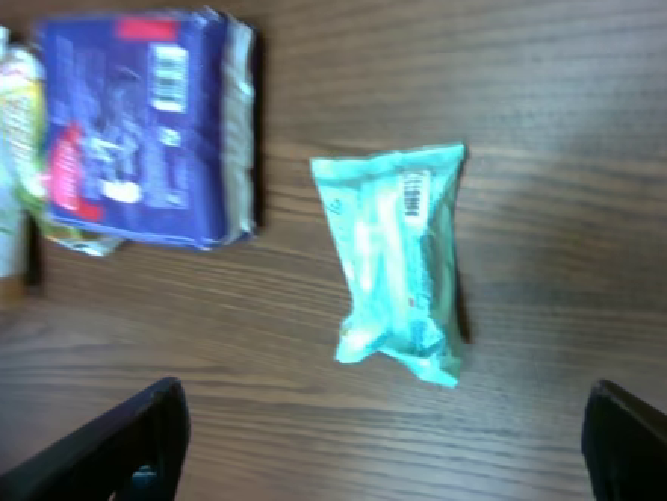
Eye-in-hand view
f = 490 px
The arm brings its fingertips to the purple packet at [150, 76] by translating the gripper 5 inches to the left, 1 inch up and 8 inches forward.
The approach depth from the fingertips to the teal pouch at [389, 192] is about 7 inches.
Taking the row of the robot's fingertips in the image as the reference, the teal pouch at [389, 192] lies above it.
